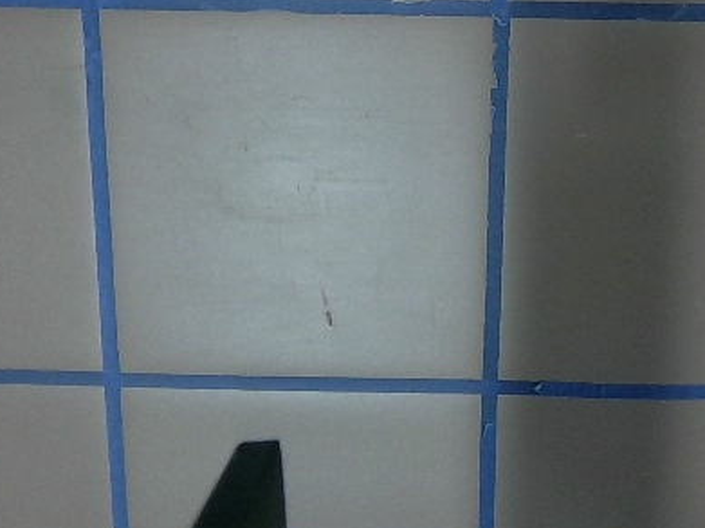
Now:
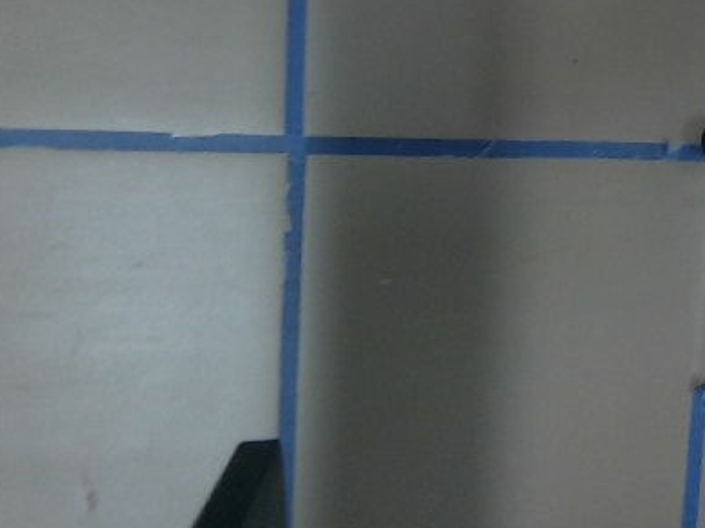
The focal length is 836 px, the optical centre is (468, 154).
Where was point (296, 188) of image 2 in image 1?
[502, 48]
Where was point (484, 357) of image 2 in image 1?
[670, 208]
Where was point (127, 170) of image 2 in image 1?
[357, 31]
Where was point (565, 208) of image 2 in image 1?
out of view
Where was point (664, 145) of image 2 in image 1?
out of view
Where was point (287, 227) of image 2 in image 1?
[494, 84]
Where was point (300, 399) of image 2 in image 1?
[503, 239]
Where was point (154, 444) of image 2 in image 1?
[378, 273]
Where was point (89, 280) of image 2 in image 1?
[325, 128]
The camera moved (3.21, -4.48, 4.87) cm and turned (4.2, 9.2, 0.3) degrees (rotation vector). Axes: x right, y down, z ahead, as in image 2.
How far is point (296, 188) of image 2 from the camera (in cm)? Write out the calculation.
Match in image 1: (502, 48)
Lens distortion: small
Without the rotation = (502, 48) rotated by (-4.2, -9.2, -0.3) degrees = (367, 110)
Shift in y = 110 - 188 = -78 px
Pixels from centre = 110 - 154 = -44 px
Depth = (focal length × move down - pixels from centre × move ahead) / shift = (836 × (-4.48) - (-44) × 4.87) / (-78) = (-3745.28 - (-214.28)) / (-78) = -3531 / (-78) = 45.3 cm
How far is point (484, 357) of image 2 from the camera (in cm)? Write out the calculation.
Match in image 1: (670, 208)
Lens distortion: small
Without the rotation = (670, 208) rotated by (-4.2, -9.2, -0.3) degrees = (533, 267)
Shift in y = 267 - 357 = -90 px
Pixels from centre = 267 - 154 = 113 px
Depth = (focal length × move down - pixels from centre × move ahead) / shift = (836 × (-4.48) - 113 × 4.87) / (-90) = (-3745.28 - 550.31) / (-90) = -4295.59 / (-90) = 47.7 cm
